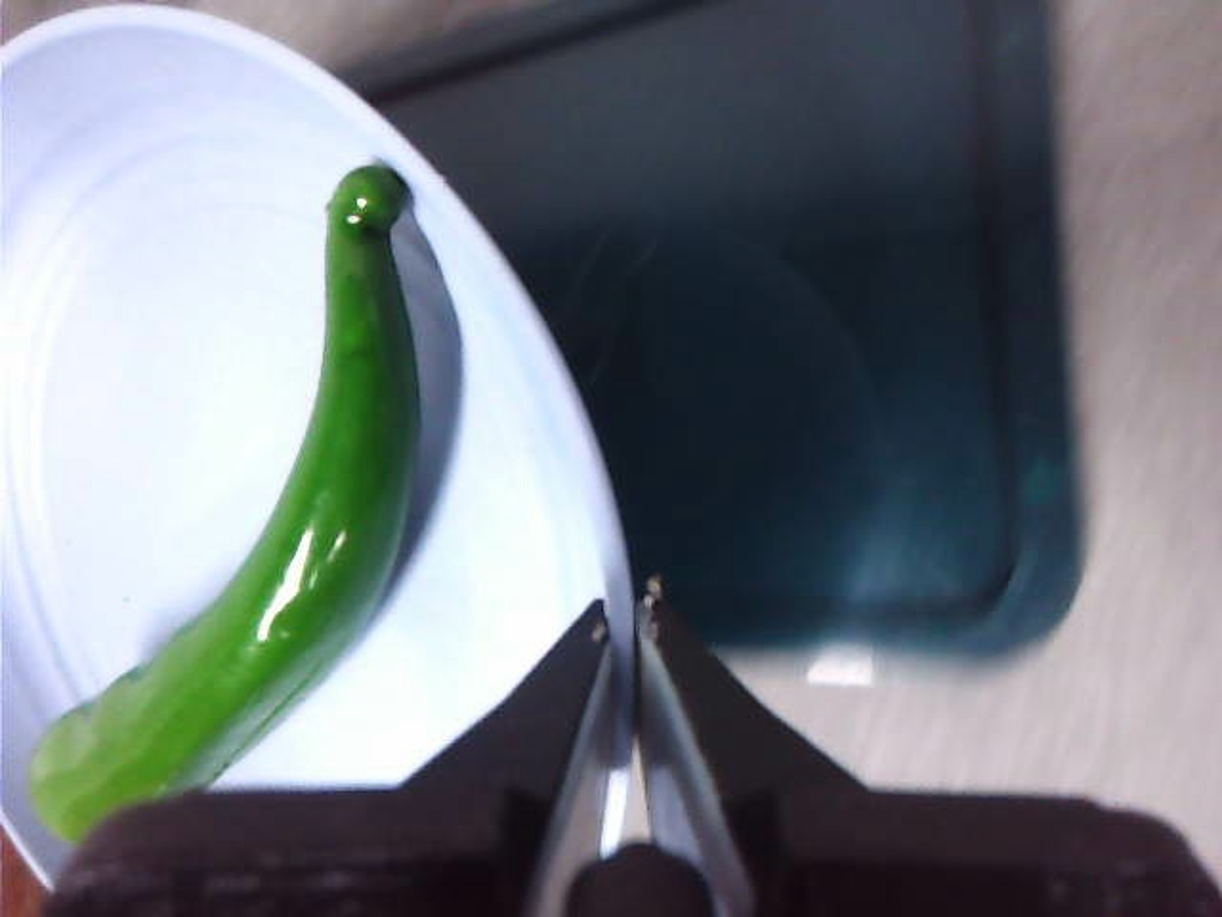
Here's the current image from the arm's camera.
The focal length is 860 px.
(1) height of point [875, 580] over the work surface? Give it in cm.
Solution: 0.0
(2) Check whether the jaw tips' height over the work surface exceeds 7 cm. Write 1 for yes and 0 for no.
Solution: 1
